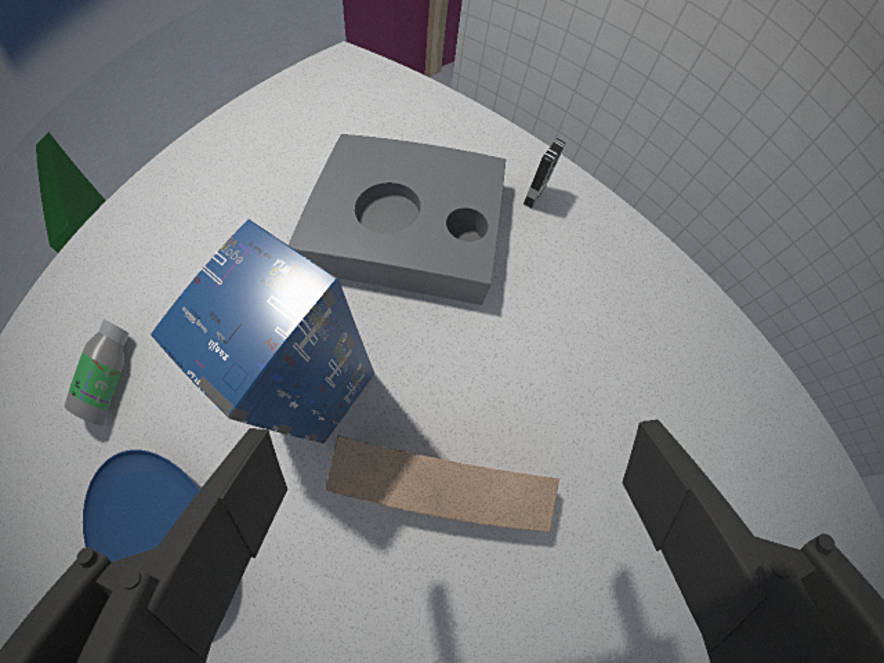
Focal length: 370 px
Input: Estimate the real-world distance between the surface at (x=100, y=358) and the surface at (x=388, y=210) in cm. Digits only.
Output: 29
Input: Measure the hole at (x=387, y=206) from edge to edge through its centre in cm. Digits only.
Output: 5
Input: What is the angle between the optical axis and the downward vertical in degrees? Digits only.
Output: 20
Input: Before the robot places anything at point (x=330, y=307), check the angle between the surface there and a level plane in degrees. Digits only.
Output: 90
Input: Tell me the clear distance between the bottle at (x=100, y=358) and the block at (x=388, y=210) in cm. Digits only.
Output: 17
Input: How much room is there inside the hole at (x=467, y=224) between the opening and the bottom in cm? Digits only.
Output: 3
